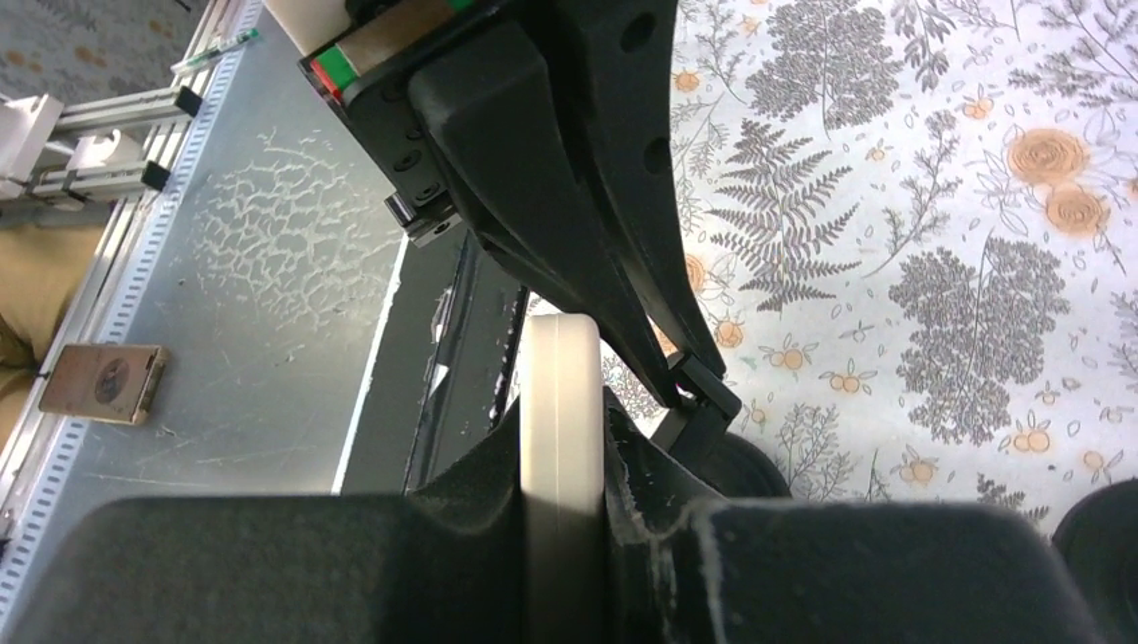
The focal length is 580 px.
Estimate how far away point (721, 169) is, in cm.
43.2
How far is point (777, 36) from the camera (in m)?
0.454
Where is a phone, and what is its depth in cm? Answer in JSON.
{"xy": [105, 376], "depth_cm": 58.0}
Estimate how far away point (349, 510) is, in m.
0.034
